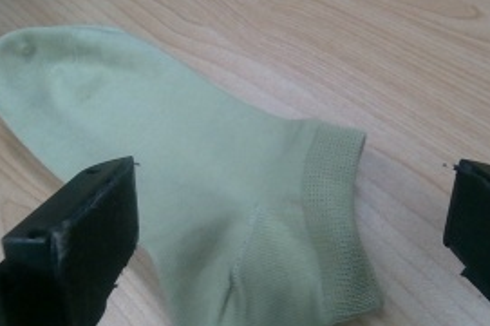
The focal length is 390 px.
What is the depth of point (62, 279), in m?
0.064
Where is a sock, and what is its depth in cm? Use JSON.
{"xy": [246, 174], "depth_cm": 15.7}
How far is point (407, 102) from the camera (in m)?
0.177
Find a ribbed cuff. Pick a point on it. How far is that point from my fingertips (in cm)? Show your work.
Where the fingertips would meet: at (283, 185), depth ≈ 11.2 cm
Ribbed cuff: at (349, 285), depth ≈ 13.0 cm
Forward = object depth − fingertip depth = 13.0 − 11.2 = 1.8 cm
Right of the fingertips ≈ 2.3 cm
Down from the fingertips ≈ 3.4 cm
Total distance = √(forward² + right² + down²) = √(1.8² + 2.3² + 3.4²) = 4.5 cm
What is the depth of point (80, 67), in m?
0.191
